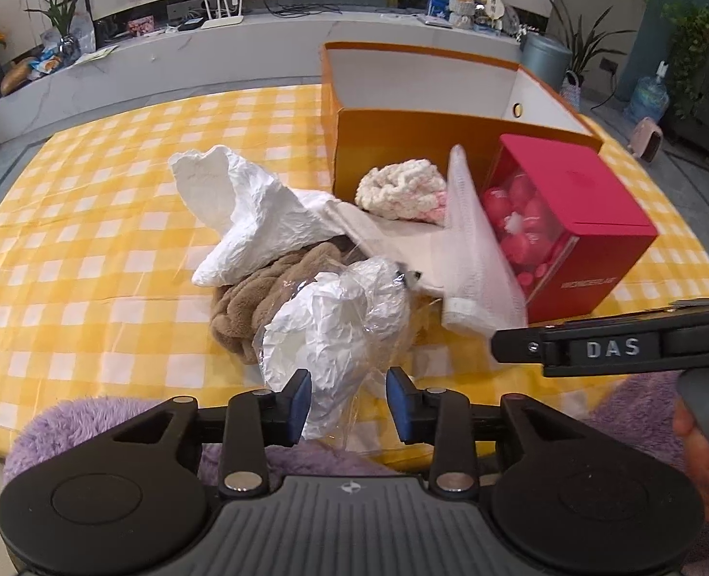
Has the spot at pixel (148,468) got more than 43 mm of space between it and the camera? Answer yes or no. yes
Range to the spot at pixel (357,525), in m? 0.051 m
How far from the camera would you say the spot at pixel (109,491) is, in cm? 4.8 cm
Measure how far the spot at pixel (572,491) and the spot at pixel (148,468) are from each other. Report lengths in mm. 84 mm
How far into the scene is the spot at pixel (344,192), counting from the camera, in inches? 13.0 in
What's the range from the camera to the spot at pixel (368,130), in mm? 278 mm
